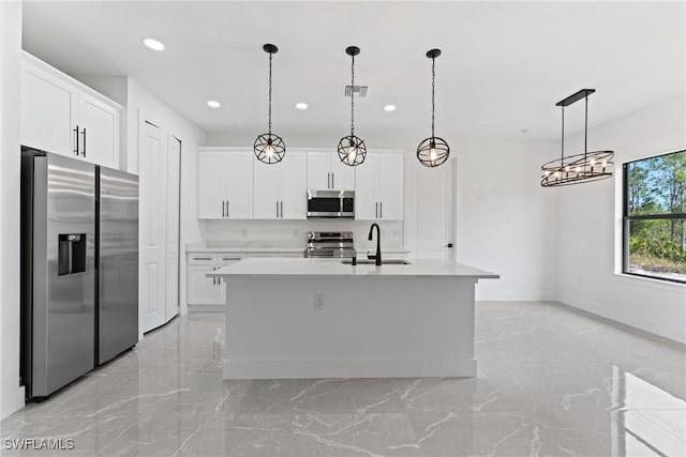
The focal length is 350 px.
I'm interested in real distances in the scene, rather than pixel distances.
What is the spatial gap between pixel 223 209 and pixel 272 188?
2.57 ft

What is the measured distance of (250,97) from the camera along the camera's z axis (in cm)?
397

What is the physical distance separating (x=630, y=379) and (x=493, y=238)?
3.15 m

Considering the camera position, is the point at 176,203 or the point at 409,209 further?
the point at 409,209

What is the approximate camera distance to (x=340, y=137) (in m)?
5.65

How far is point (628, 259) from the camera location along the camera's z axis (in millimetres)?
4555

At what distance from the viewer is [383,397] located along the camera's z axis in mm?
2479

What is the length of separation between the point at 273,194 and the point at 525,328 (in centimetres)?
376

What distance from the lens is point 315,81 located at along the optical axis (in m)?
3.52

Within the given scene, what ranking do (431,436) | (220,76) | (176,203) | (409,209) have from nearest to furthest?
(431,436) < (220,76) < (176,203) < (409,209)

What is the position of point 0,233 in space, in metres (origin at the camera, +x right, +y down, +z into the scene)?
(-2.05, 0.03, 2.12)

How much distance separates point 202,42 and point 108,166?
1504 mm

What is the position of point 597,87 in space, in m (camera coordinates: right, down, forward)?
(2.57, -1.43, 3.57)

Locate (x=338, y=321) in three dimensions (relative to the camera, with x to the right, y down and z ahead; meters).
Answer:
(-0.04, 0.75, 2.85)

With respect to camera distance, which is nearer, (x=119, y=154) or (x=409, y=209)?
(x=119, y=154)

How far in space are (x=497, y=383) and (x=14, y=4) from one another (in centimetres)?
418

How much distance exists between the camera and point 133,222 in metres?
3.32

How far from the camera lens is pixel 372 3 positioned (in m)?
2.31

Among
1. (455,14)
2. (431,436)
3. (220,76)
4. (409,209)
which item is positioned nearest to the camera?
(431,436)

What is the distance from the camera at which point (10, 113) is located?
2205 mm

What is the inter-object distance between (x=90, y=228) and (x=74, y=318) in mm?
677

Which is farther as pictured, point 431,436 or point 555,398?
point 555,398

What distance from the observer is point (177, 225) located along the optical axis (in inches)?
180
